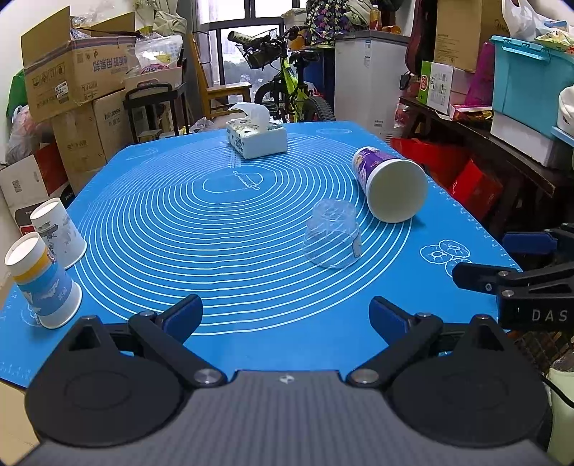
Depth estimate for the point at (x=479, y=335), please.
7.4 centimeters
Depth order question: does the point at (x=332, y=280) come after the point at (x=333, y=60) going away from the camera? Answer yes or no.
no
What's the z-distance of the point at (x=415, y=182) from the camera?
28.9 centimeters
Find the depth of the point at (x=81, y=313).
20.9 centimeters
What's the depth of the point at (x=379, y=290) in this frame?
23.6 centimeters
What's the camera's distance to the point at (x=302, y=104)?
100.7 centimeters
